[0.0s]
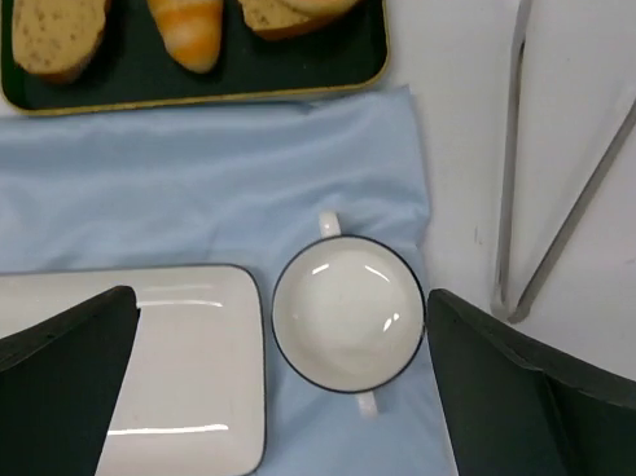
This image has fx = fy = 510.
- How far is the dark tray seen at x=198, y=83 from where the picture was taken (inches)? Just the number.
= 16.1
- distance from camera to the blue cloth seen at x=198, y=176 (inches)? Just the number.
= 15.7
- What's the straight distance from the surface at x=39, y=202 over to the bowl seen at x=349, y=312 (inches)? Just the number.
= 10.3
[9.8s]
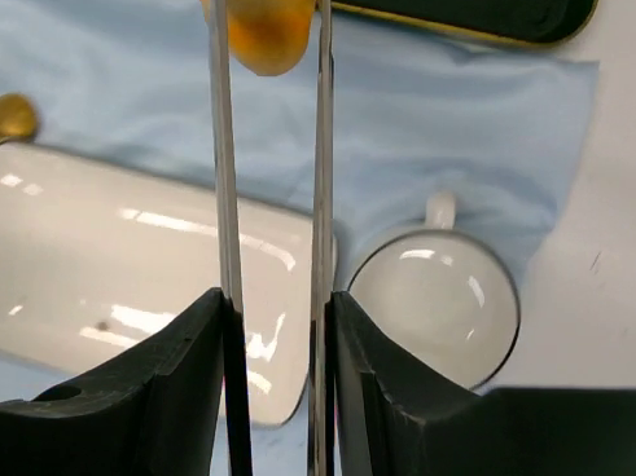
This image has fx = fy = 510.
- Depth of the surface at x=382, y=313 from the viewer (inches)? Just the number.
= 13.4
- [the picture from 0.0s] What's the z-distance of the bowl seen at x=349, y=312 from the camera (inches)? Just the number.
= 14.8
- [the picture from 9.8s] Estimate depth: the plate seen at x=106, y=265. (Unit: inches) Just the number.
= 14.1
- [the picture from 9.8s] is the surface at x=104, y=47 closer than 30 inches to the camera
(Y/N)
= Y
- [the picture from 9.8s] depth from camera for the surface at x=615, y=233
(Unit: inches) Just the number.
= 13.6
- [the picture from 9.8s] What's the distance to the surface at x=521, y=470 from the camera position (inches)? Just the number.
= 1.2
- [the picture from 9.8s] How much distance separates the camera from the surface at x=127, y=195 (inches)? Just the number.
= 13.5
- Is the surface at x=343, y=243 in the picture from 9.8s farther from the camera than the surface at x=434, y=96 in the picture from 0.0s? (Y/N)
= N
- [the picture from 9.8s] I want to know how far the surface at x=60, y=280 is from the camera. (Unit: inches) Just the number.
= 14.2
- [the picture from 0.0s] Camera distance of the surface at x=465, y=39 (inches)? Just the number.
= 16.6
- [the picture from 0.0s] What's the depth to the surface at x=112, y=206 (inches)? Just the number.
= 15.7
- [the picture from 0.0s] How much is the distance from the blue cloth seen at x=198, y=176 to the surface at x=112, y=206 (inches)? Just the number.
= 2.9
